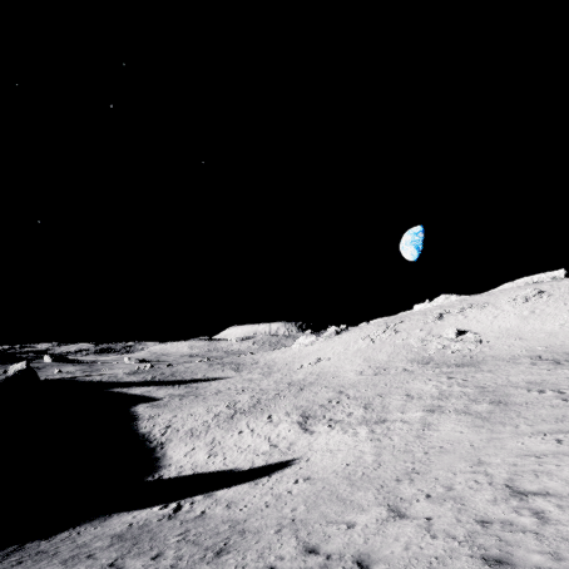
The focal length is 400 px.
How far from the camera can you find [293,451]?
23316mm

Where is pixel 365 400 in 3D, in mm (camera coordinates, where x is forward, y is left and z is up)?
(32130, -6744, -9878)

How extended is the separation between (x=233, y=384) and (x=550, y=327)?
4318cm

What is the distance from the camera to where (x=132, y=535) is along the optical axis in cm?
1313

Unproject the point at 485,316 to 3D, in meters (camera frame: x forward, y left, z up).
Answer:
(55.52, -28.71, -4.97)

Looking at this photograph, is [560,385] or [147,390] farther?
[147,390]

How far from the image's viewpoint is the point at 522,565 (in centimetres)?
580

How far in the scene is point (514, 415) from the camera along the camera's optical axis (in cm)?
1912

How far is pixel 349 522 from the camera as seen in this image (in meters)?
10.2

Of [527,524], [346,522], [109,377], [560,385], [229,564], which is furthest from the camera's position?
[109,377]

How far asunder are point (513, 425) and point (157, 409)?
37.3 m

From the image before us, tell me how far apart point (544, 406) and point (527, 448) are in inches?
281

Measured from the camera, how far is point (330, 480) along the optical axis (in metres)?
15.7

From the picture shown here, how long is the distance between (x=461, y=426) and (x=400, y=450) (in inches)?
156

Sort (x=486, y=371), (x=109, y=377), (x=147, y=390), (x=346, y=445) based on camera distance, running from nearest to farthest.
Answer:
(x=346, y=445)
(x=486, y=371)
(x=147, y=390)
(x=109, y=377)

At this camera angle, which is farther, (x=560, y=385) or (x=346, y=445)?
(x=560, y=385)

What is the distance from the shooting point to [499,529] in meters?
7.51

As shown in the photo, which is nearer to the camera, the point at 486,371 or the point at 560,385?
the point at 560,385

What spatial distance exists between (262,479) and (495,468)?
11.0 metres

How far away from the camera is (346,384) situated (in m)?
41.1

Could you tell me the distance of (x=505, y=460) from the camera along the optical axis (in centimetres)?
1275

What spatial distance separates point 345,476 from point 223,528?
5.81 metres

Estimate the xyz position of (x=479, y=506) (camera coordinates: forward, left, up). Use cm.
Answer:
(915, -485, -559)
